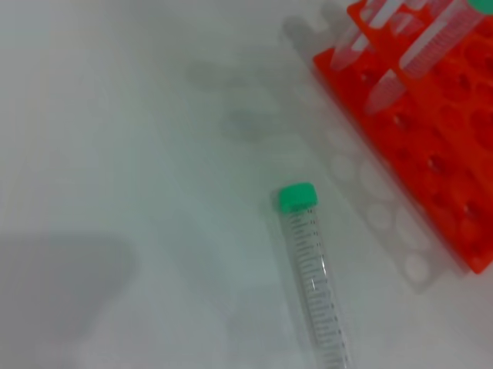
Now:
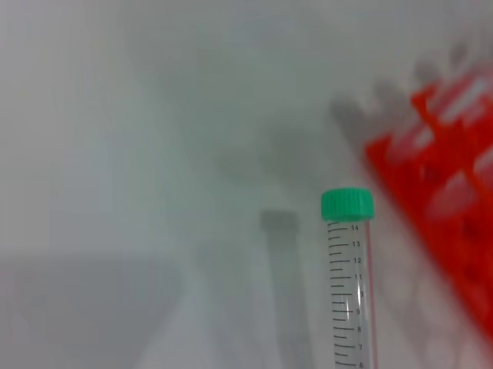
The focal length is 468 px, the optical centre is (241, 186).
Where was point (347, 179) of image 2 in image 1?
[300, 86]
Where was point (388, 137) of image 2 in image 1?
[332, 49]
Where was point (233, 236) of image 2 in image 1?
[207, 135]
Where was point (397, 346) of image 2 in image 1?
[344, 214]
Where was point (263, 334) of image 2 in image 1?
[238, 208]
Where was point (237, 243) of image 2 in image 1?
[212, 140]
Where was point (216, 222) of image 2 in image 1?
[193, 124]
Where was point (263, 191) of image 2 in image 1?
[230, 98]
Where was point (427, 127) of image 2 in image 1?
[362, 35]
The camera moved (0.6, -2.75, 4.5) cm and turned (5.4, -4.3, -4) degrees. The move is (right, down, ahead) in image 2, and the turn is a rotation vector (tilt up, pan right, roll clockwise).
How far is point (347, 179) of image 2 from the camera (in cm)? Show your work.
Match in image 1: (300, 86)
Lens distortion: small
Corrected for the turn = (300, 86) rotated by (-5.4, 4.3, 4) degrees = (340, 136)
Parallax in y = 136 − 179 = -43 px
Pixels from centre = 136 − 186 = -50 px
Depth = (focal length × move down − pixels from centre × move ahead) ÷ parallax = (468 × (-2.75) − (-50) × 4.5) ÷ (-43) = (-1287 − (-225)) ÷ (-43) = -1062 ÷ (-43) = 24.7 cm
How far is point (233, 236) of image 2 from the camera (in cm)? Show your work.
Match in image 1: (207, 135)
Lens distortion: small
Corrected for the turn = (207, 135) rotated by (-5.4, 4.3, 4) degrees = (244, 178)
Parallax in y = 178 − 236 = -58 px
Pixels from centre = 178 − 186 = -8 px
Depth = (focal length × move down − pixels from centre × move ahead) ÷ parallax = (468 × (-2.75) − (-8) × 4.5) ÷ (-58) = (-1287 − (-36)) ÷ (-58) = -1251 ÷ (-58) = 21.6 cm
